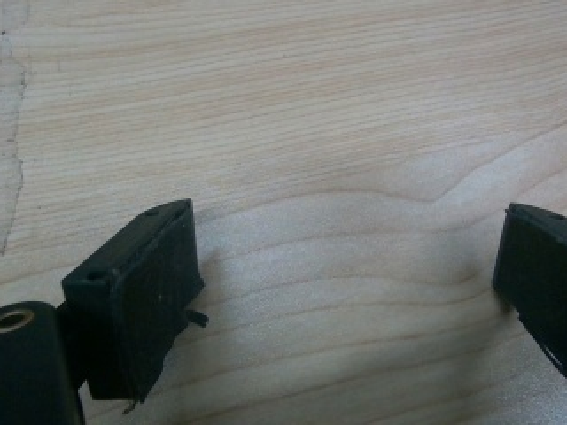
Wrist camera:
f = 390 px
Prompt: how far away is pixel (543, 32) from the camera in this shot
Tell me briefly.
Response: Looks like 0.154 m.

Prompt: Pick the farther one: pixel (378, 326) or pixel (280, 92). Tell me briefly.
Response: Pixel (280, 92), by depth.

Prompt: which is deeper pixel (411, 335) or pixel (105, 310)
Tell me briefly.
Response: Pixel (411, 335) lies farther out.

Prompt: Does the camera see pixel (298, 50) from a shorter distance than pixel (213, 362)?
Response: No

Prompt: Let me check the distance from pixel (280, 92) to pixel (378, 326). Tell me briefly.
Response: The distance is about 0.091 m.

